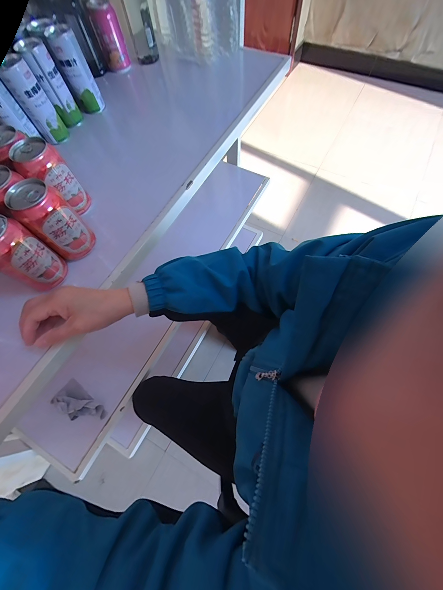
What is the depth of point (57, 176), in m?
0.36
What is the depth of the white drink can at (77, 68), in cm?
51.5
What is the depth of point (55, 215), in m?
0.33
